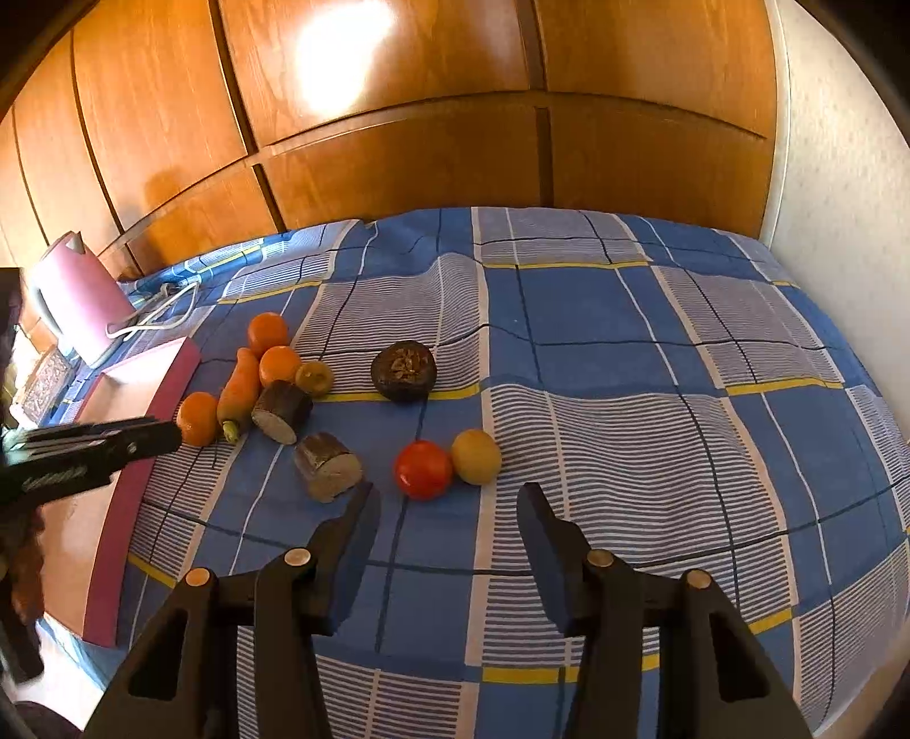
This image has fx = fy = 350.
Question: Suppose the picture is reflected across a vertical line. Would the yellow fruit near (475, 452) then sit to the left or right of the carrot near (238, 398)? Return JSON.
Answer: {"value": "left"}

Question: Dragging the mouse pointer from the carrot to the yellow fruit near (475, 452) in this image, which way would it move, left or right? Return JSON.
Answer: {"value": "right"}

